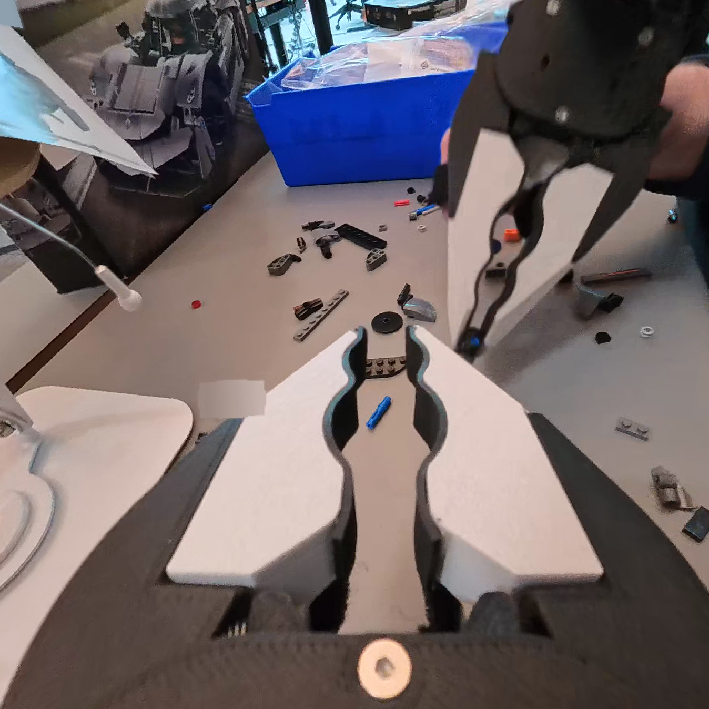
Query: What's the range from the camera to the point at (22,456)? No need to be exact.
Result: 29 cm from the camera.
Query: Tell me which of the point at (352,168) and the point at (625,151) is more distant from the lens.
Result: The point at (352,168), it's more distant.
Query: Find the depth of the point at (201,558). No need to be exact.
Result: Roughly 7 cm from the viewpoint.
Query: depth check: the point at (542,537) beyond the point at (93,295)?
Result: no
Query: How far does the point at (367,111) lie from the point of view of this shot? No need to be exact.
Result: It's about 45 cm away.
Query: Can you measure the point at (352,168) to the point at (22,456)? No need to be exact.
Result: About 42 cm, straight-line.
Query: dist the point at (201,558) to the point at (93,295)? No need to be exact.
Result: 45 cm or so.
